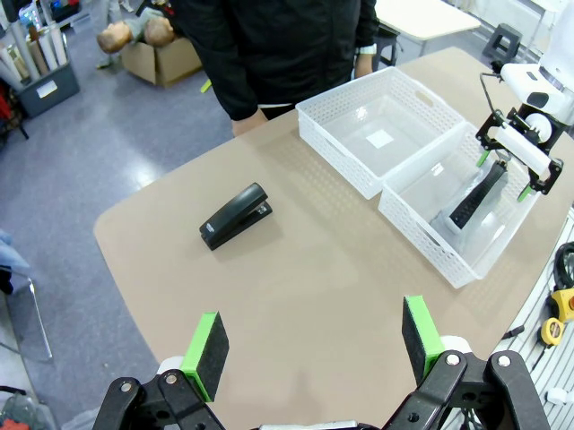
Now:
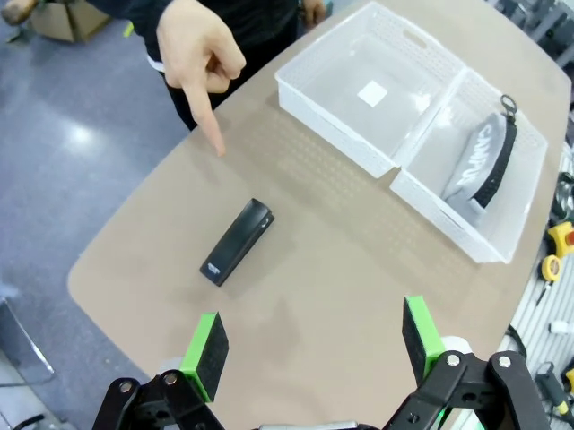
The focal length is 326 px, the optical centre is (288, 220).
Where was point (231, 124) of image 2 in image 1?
[259, 142]
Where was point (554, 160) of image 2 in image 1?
[555, 218]
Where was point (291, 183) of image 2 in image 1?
[293, 189]
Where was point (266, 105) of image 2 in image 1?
[290, 134]
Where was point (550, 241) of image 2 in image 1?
[553, 306]
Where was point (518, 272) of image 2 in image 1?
[503, 309]
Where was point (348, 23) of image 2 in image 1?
[366, 81]
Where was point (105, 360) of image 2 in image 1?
[104, 364]
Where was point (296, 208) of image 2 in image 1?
[292, 208]
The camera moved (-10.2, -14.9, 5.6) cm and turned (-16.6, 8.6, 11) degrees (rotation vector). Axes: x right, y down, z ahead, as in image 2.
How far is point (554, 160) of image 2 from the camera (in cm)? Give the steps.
Same point in image 1: (555, 218)
Lens distortion: too large to triangulate
Estimated depth: about 54.9 cm
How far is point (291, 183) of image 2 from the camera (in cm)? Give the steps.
Same point in image 1: (293, 189)
Lens distortion: small
Without the rotation = (293, 189) rotated by (16.6, -8.6, -11) degrees = (226, 92)
Shift in y = 92 - 183 = -91 px
Pixels from centre = 92 - 220 = -128 px
Depth = (focal length * move down - pixels from centre * move ahead) / shift = (326 * (-14.9) - (-128) * 5.6) / (-91) = (-4857.4 - (-716.8)) / (-91) = -4140.6 / (-91) = 45.5 cm
